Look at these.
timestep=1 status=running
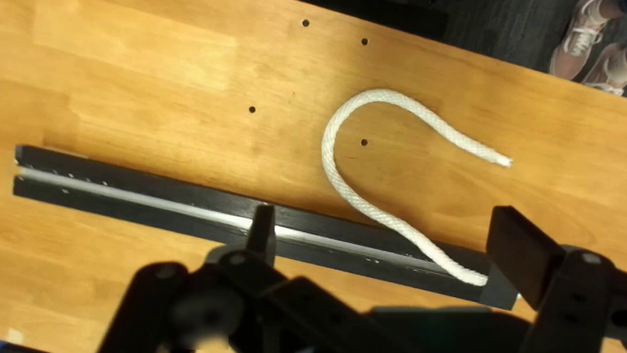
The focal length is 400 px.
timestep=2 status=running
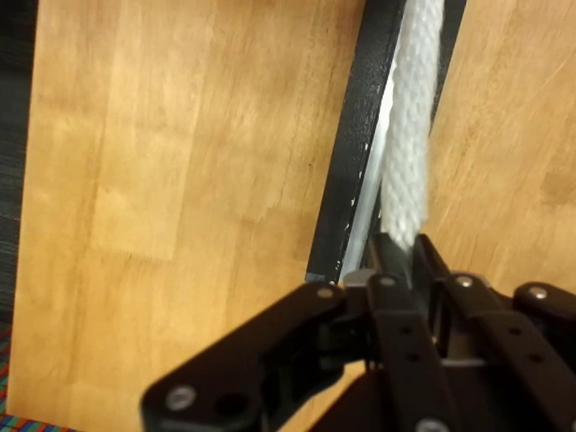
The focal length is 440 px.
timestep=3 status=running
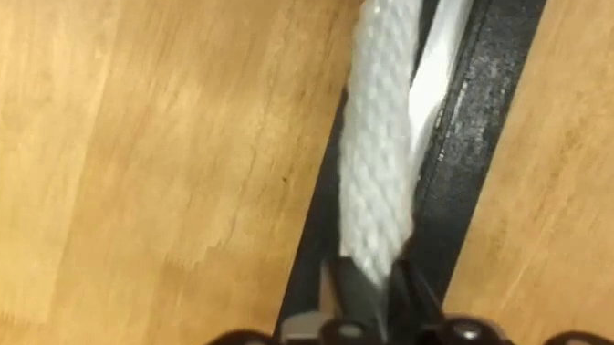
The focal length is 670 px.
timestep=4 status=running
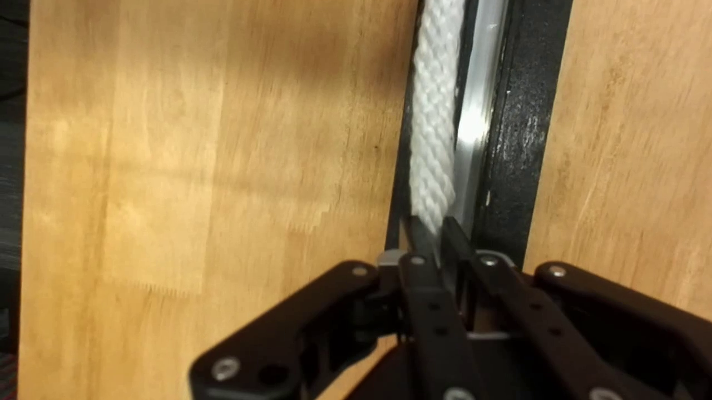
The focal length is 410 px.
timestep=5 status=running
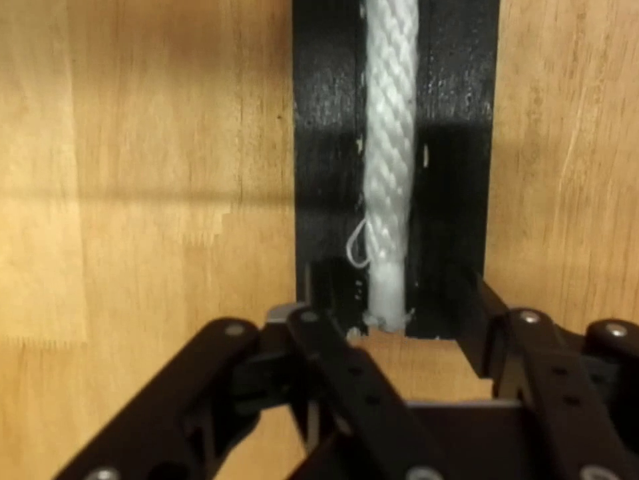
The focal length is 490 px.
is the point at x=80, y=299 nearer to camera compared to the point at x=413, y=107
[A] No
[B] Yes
[A]
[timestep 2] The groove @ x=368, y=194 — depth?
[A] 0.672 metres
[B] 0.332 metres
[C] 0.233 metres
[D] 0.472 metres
[B]
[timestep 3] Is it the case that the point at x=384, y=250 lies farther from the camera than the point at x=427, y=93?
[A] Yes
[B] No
[B]
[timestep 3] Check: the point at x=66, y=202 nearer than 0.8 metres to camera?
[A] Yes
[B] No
[A]
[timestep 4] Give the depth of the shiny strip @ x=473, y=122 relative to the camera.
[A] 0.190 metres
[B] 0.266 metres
[A]
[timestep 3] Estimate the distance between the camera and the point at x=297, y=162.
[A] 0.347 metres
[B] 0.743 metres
[A]
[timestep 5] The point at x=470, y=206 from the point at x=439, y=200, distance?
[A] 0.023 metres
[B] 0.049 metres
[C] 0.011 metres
[C]
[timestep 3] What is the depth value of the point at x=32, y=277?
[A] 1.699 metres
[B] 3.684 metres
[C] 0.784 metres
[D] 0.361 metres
[D]
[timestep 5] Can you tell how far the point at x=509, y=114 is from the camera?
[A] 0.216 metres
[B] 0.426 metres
[A]
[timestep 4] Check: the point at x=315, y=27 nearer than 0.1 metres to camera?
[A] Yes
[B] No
[B]
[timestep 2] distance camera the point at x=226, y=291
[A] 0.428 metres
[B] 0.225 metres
[A]
